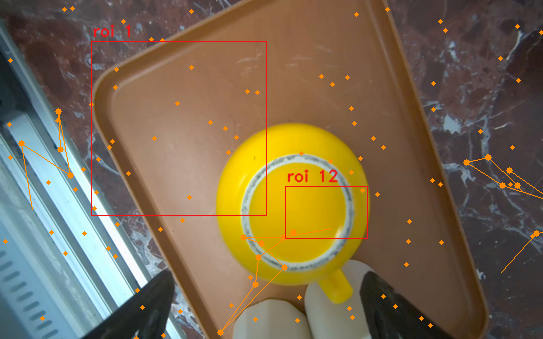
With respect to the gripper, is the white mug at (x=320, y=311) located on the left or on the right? right
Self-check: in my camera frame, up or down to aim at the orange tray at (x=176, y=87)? up
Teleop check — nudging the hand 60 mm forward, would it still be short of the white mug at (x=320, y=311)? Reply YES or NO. NO
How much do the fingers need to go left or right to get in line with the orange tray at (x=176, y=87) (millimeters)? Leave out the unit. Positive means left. 78
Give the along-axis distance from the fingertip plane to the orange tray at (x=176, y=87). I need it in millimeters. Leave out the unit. 126
